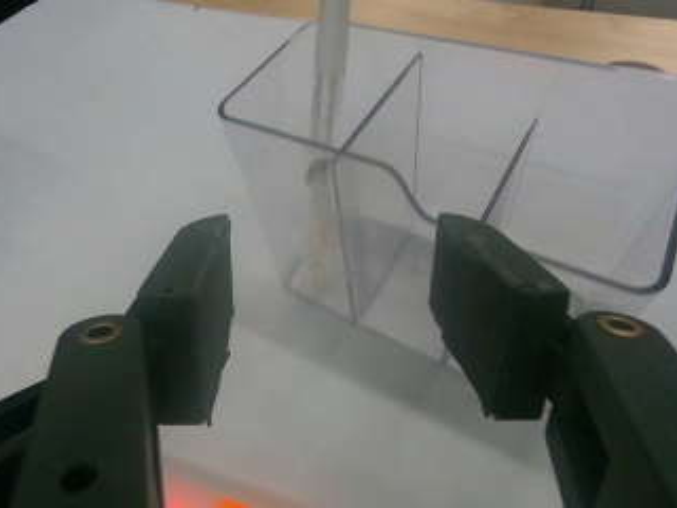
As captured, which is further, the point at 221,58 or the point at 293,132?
the point at 221,58

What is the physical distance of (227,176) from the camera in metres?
0.27

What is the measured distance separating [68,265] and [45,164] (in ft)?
0.34

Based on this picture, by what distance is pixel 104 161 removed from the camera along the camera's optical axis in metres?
0.29

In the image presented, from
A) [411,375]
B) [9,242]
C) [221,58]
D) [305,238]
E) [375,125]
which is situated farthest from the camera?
[221,58]

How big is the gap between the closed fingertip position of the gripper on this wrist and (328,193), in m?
0.04

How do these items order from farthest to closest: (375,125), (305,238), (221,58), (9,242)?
(221,58), (9,242), (305,238), (375,125)

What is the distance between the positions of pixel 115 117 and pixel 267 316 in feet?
0.70

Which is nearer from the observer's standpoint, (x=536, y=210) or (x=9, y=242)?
(x=536, y=210)

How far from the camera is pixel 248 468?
0.568 ft

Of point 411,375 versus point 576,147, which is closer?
point 576,147

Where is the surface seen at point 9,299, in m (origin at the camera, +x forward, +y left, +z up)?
(0.231, 0.176, -0.024)

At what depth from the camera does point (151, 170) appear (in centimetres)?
28.4

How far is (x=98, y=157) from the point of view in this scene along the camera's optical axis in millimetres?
296

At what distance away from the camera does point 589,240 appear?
199 millimetres

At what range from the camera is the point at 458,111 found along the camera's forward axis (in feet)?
0.55

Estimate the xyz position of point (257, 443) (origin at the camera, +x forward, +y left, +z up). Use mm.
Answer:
(179, 32, -75)

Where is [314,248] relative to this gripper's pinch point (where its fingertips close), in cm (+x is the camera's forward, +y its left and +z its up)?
(6.1, 0.9, 0.8)

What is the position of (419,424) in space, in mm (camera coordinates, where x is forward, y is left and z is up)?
(180, -31, -65)

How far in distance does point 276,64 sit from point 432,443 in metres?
0.15

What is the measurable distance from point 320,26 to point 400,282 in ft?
0.30

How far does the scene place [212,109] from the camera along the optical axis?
1.039ft

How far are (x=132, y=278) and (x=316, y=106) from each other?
0.14 m

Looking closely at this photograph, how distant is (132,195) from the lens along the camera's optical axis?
0.27 m

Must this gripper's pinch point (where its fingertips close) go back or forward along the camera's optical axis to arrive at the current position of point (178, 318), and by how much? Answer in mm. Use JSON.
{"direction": "back", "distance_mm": 41}

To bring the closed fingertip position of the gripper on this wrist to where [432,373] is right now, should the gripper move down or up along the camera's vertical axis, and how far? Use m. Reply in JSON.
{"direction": "down", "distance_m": 0.042}

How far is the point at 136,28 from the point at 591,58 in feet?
1.22
